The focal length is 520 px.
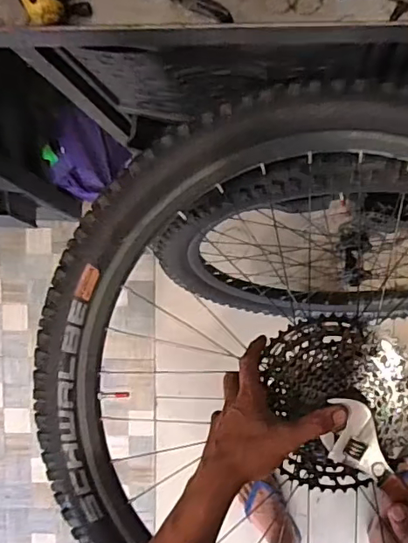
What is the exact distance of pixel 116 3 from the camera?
0.479 metres

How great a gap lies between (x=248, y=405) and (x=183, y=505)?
11.0 cm

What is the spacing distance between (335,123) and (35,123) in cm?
77.4

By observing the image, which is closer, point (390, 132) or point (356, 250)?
point (390, 132)

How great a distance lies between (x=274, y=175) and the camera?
2.053ft

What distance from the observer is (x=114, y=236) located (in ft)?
1.990

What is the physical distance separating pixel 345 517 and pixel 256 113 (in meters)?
1.069

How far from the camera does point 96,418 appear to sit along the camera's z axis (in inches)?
24.52

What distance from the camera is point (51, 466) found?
610 millimetres

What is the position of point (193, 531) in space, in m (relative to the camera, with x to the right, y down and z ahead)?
(-0.008, 0.218, 0.411)

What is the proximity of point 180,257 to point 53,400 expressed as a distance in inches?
14.01

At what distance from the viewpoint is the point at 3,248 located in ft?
4.635

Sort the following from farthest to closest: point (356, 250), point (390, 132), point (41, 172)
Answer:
point (41, 172)
point (356, 250)
point (390, 132)

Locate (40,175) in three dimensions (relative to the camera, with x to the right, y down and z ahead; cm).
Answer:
(-33.3, -19.1, 119.1)

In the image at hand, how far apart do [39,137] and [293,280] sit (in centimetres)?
60.9

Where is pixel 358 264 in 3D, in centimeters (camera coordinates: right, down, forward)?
(28.0, -1.0, 90.2)

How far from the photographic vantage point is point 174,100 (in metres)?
0.655

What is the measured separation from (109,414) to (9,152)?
2.076 ft

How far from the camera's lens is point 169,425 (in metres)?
1.335

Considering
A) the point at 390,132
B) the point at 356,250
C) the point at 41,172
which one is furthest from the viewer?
the point at 41,172

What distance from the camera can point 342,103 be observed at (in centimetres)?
55.2

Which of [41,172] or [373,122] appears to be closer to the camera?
[373,122]
